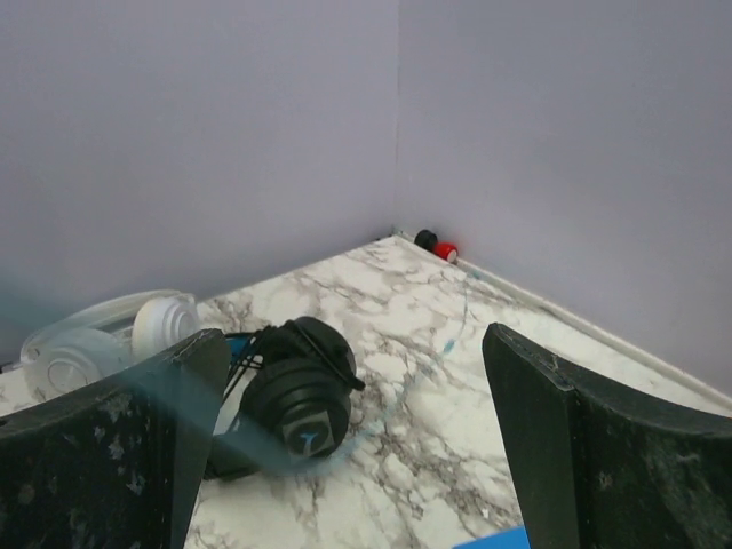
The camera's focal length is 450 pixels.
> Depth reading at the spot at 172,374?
Looks like 108 mm.
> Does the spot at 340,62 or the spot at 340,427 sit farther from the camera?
It would be the spot at 340,62.
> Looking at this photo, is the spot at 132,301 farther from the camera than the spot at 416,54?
nope
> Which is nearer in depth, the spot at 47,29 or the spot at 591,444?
That would be the spot at 591,444.
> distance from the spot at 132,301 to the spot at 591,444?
About 648 mm, straight-line.
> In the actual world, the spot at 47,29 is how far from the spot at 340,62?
About 376 mm apart.
